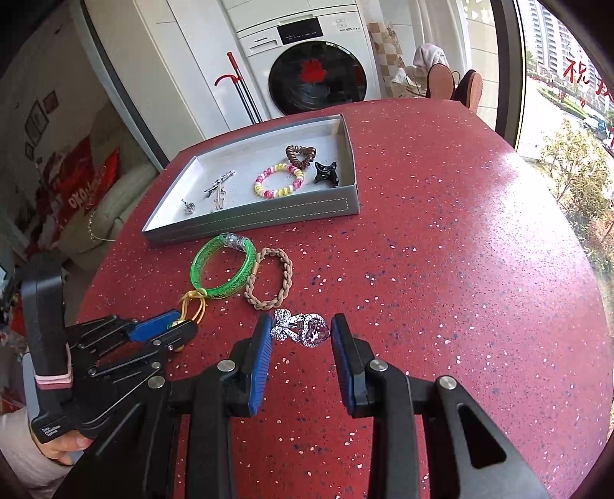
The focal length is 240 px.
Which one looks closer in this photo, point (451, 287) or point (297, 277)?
point (451, 287)

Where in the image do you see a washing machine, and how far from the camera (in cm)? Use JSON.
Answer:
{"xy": [315, 73], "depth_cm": 87.6}

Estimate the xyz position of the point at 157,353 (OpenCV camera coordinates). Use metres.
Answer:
(-0.107, 0.068, 0.143)

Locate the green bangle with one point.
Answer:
[223, 267]

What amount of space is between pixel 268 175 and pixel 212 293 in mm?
184

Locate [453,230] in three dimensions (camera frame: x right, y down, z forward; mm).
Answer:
(142, -29, 186)

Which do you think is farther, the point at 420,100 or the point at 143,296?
the point at 420,100

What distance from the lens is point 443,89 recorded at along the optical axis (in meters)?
0.529

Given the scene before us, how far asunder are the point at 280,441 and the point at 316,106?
1.307 m

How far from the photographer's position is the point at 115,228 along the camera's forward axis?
2.838 feet

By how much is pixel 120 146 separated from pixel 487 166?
5.906 ft

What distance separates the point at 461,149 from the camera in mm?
250

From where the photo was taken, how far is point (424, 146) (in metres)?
0.272

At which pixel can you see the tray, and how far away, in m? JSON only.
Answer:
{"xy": [269, 219], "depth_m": 0.243}

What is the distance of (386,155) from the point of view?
0.919ft

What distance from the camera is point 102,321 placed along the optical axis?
0.166 metres

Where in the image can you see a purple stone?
[303, 330]

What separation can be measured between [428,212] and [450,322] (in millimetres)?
114

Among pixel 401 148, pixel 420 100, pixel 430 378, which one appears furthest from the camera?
pixel 420 100

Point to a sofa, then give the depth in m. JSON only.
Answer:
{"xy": [104, 207], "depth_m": 0.795}

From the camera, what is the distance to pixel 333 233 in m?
0.224

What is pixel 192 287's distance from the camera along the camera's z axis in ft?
0.774
